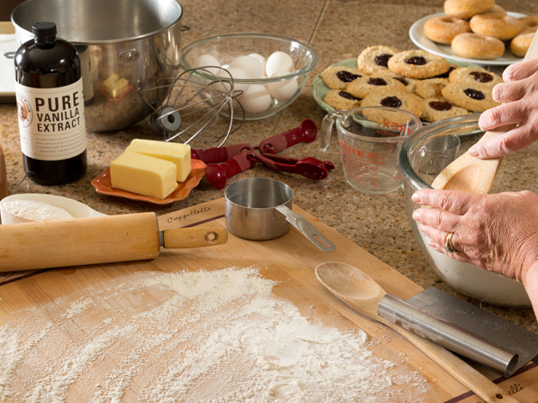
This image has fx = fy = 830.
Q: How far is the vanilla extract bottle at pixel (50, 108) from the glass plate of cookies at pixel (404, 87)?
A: 0.544 m
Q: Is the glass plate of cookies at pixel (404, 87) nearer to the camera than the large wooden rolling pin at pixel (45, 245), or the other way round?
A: the large wooden rolling pin
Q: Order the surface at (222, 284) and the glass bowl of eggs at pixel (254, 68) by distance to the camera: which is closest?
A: the surface at (222, 284)
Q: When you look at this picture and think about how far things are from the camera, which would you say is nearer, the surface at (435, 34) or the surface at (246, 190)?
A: the surface at (246, 190)
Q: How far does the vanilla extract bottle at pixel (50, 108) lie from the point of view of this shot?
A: 0.954 m
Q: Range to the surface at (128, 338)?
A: 0.799 m
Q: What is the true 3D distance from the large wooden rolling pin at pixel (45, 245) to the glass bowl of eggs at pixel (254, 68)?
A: 0.475 m
